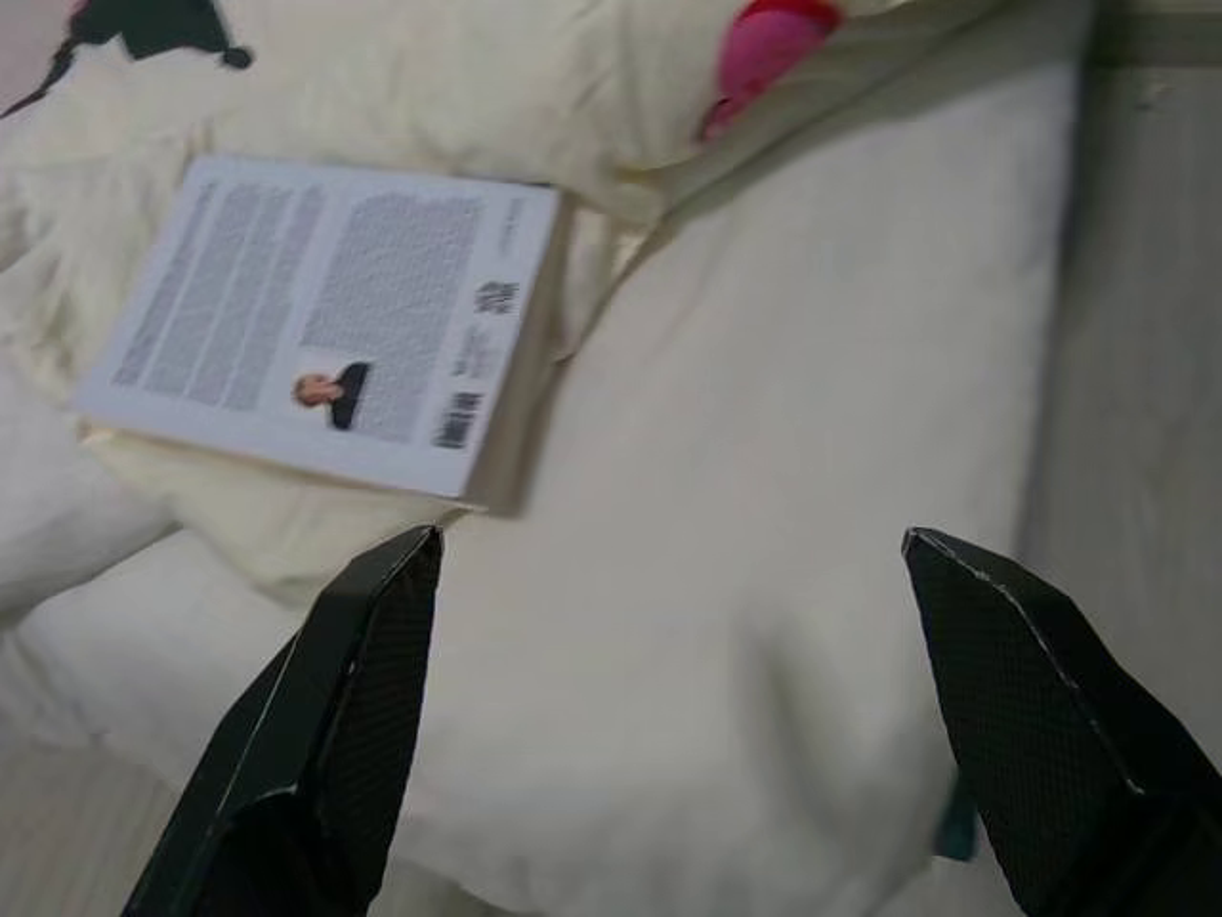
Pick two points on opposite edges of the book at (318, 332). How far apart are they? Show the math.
Physical size ≈ 13.7 cm
Edge pixels: (294, 467), (348, 168)
Size in pixels = √((348 − 294)² + (467 − 168)²) = 304 px
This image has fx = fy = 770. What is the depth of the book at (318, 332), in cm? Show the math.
Distance = focal length × physical size / size in pixels = 770 × 13.7 / 304 = 34.7 cm
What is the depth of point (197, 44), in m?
0.486
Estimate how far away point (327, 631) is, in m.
0.078
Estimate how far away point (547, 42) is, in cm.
29.1
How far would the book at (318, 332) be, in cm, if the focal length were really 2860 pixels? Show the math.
Distance = focal length × physical size / size in pixels = 2860 × 13.7 / 304 = 128.9 cm
